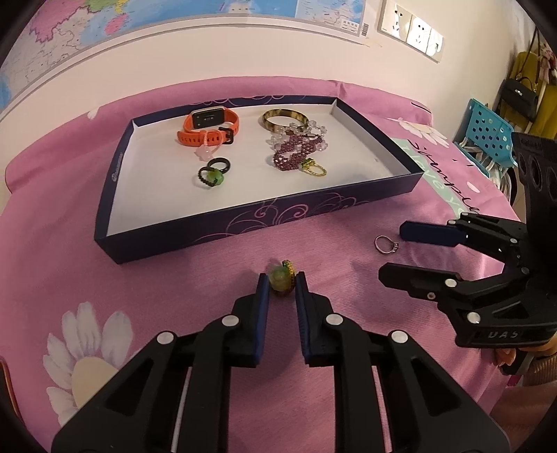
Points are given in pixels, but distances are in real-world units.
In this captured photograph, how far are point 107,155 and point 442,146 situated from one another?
59.1 cm

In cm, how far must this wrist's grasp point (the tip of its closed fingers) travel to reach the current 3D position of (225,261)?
3.8

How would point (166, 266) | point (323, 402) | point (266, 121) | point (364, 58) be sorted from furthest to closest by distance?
1. point (364, 58)
2. point (266, 121)
3. point (166, 266)
4. point (323, 402)

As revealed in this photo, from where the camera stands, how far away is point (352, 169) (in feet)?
0.715

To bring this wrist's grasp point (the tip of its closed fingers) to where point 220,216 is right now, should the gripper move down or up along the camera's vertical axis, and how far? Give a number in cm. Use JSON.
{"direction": "up", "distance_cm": 4.0}

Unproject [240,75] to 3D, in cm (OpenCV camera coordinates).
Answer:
(-6.4, -24.2, 28.1)

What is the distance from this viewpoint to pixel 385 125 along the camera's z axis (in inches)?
12.73

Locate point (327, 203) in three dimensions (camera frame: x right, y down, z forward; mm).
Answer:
(36, -17, 161)

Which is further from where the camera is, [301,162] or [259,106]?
[259,106]

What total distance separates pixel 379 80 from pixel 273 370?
0.527 m

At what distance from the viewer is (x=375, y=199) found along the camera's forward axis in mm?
189

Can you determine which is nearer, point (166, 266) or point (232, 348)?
point (232, 348)

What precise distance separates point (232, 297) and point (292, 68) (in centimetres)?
36.3

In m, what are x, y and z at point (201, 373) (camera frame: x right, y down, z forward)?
(-0.024, 0.045, 0.051)

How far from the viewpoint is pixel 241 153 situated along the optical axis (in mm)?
207

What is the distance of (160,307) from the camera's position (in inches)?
4.33

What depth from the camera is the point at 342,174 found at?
20.8cm

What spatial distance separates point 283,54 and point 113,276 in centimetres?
37.7

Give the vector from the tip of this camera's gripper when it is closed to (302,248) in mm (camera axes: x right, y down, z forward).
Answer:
(16, -18, 20)

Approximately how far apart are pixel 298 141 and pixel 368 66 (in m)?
0.312

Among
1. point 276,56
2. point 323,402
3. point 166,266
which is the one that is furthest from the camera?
point 276,56

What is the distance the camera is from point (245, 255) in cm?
14.1

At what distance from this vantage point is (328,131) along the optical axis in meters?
0.262

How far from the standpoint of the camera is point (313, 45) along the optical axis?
27.1 cm

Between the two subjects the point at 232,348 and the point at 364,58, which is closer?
the point at 232,348

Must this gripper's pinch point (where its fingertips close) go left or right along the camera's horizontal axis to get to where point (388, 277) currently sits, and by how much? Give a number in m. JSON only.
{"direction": "right", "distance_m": 0.070}

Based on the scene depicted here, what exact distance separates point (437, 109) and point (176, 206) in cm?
75.5
